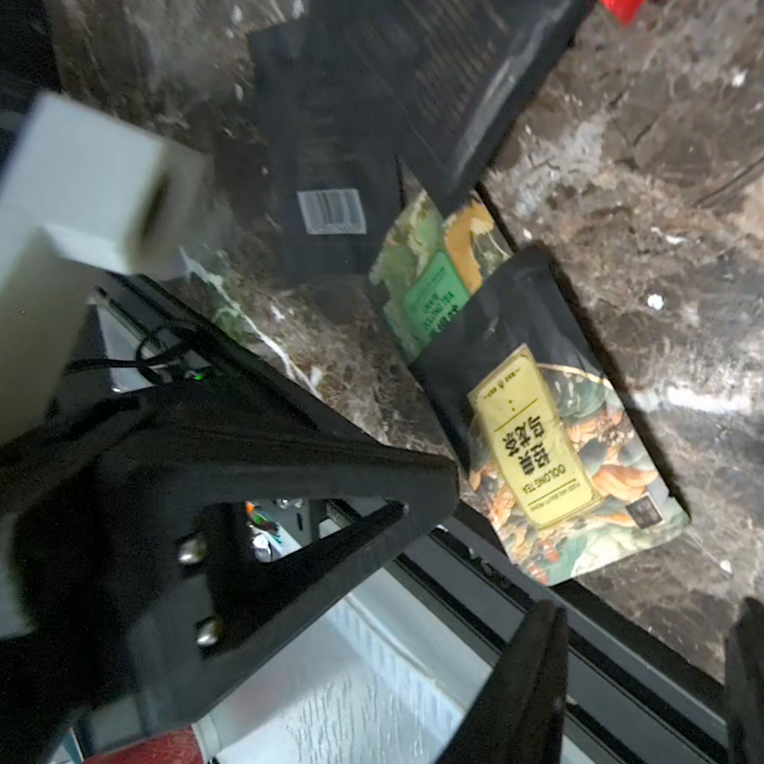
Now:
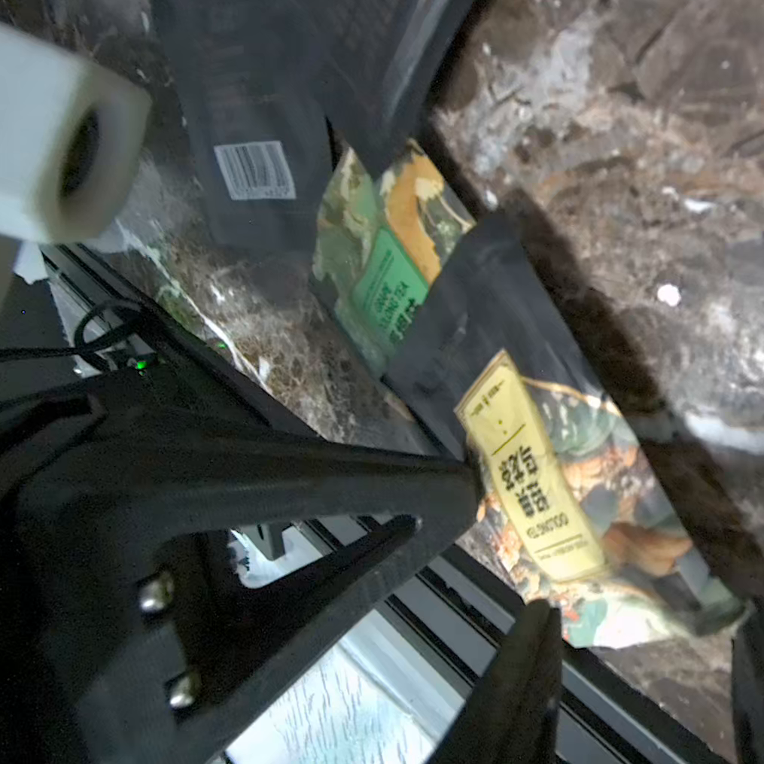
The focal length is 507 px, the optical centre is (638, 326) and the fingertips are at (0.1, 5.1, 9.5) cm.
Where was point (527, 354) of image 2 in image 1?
[546, 346]
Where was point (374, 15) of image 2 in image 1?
[451, 105]
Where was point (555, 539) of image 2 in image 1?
[550, 488]
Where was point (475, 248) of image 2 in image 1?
[513, 270]
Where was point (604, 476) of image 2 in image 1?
[597, 432]
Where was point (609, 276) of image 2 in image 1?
[613, 289]
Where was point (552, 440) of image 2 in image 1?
[559, 409]
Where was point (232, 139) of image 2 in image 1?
[315, 187]
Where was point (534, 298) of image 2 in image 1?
[556, 306]
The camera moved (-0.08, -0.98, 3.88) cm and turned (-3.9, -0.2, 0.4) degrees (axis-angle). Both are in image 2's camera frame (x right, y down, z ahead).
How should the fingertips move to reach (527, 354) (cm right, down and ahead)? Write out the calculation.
Same point in image 1: (546, 346)
Lens distortion: small
With the camera's turn undone = (546, 346) rotated by (3.9, 0.2, -0.4) degrees = (548, 312)
Shift in y = 312 − 354 = -42 px
Pixels from centre = 312 − 326 = -14 px
Depth = (focal length × move down − pixels from centre × move ahead) ÷ shift = (507 × (-0.98) − (-14) × 3.88) ÷ (-42) = (-496.86 − (-54.32)) ÷ (-42) = -442.54 ÷ (-42) = 10.5 cm
Right of the camera = (x − centre x) × depth ÷ focal length = (527 − 638) × 10.5 ÷ 507 = -2.3 cm
Down from the camera = (y − centre y) × depth ÷ focal length = (354 − 326) × 10.5 ÷ 507 = 0.6 cm
From the fingertips = (right, down, depth) − fingertips = (-2.3, 0.6, 10.5) − (0.1, 5.1, 9.5) = (-2.4, -4.5, 1.0) cm
Between the fingers? no
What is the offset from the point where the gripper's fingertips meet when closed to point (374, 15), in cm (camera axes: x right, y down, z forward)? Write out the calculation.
Same point in image 1: (451, 105)
Lens distortion: small
With the camera's turn undone = (451, 105) rotated by (3.9, 0.2, -0.4) degrees = (445, 64)
Shift in x = 445 − 374 = 71 px
Pixels from centre = 445 − 638 = -193 px
Depth = (focal length × move right − pixels from centre × move ahead) ÷ shift = (507 × (-0.08) − (-193) × 3.88) ÷ 71 = (-40.56 − (-748.84)) ÷ 71 = 708.28 ÷ 71 = 10.0 cm
Right of the camera ≈ -5.2 cm
Down from the camera ≈ -5.7 cm
From the fingertips = (right, down, depth) − fingertips = (-5.2, -5.7, 10.0) − (0.1, 5.1, 9.5) = (-5.3, -10.8, 0.5) cm
Between the fingers? no
